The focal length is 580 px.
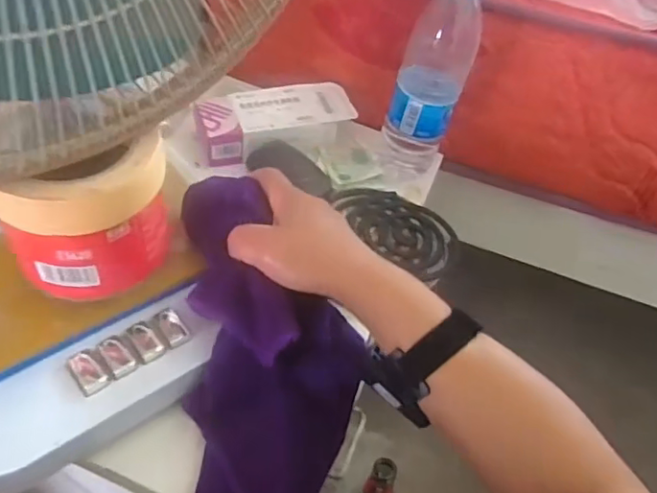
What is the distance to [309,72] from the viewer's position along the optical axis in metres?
0.71

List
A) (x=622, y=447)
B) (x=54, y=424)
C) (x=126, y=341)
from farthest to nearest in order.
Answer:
(x=622, y=447) > (x=126, y=341) > (x=54, y=424)

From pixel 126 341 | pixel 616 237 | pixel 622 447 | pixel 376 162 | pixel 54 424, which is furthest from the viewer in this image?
pixel 622 447

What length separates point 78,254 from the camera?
1.153ft

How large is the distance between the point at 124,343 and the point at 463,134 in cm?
43.4

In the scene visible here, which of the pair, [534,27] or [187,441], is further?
[534,27]

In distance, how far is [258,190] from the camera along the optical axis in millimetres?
429

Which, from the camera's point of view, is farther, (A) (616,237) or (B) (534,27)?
(A) (616,237)

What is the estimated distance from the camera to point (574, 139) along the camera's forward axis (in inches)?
24.52

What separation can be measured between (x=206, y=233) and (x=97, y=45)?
0.497 ft

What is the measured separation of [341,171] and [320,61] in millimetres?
165

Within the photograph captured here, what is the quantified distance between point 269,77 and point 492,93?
27.0cm

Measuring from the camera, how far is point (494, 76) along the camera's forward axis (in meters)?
0.61

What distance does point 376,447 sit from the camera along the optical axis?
3.067 feet

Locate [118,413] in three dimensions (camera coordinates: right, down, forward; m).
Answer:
(-0.141, 0.112, 0.389)

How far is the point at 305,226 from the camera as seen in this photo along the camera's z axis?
0.39 meters

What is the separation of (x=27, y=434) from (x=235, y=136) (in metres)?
0.34

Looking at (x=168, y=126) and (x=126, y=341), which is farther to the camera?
(x=168, y=126)

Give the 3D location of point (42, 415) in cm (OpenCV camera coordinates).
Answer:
(-18.4, 10.9, 37.3)

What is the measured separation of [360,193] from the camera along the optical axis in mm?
584

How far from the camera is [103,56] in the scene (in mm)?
306

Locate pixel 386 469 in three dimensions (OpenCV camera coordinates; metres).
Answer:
(0.064, 0.250, 0.650)

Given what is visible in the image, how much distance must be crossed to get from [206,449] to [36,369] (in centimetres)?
12.7
